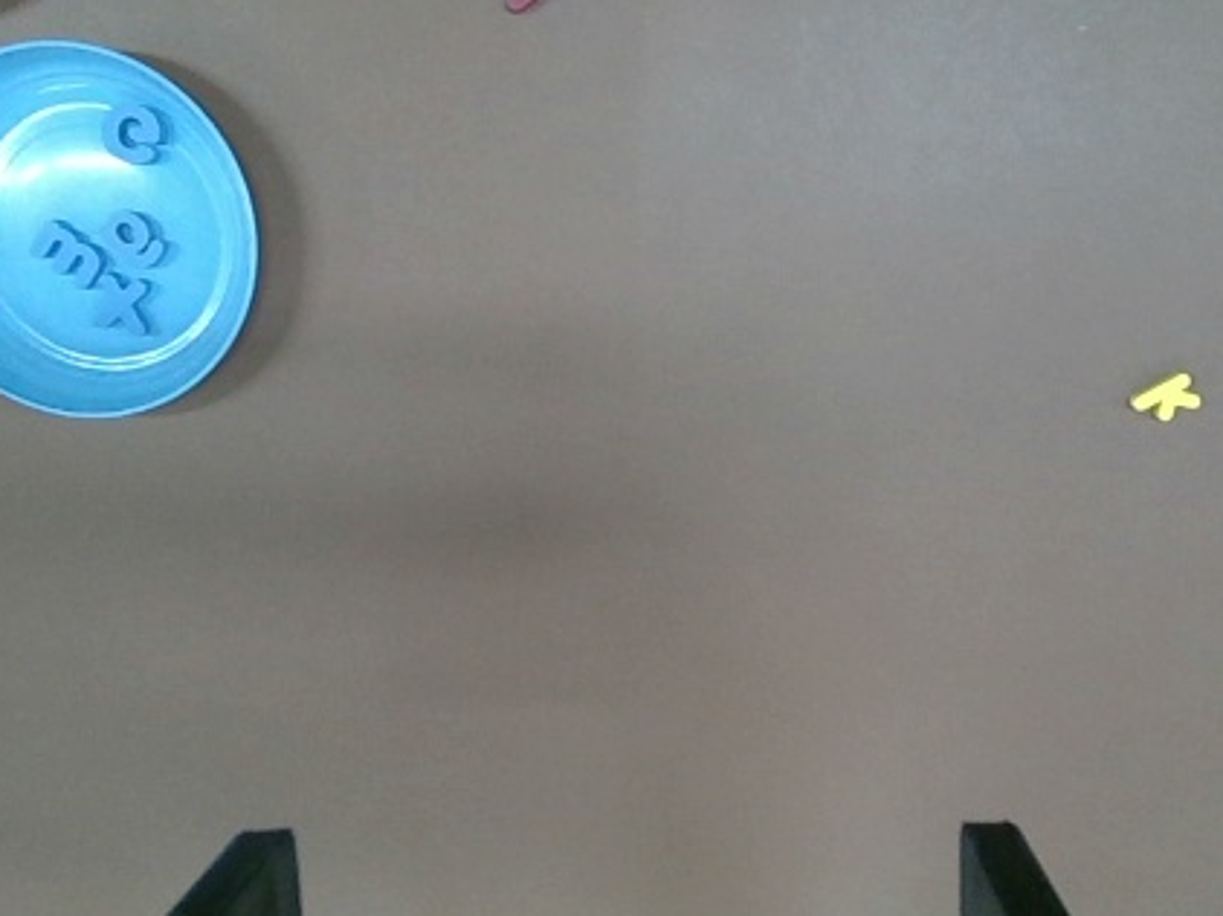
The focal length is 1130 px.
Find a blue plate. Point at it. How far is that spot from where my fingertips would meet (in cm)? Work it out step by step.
Where the fingertips would meet: pixel (634, 842), depth ≈ 16.4 cm
Blue plate: pixel (73, 224), depth ≈ 60.3 cm
Forward = object depth - fingertip depth = 60.3 - 16.4 = 43.9 cm
Right of the fingertips ≈ -33.3 cm
Down from the fingertips ≈ -17.3 cm
Straight-line distance = sqrt(forward^2 + right^2 + down^2) = sqrt(43.9^2 + (-33.3)^2 + (-17.3)^2) = 57.8 cm
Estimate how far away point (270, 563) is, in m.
0.653
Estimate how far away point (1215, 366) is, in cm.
61.3
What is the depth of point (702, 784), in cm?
67.8
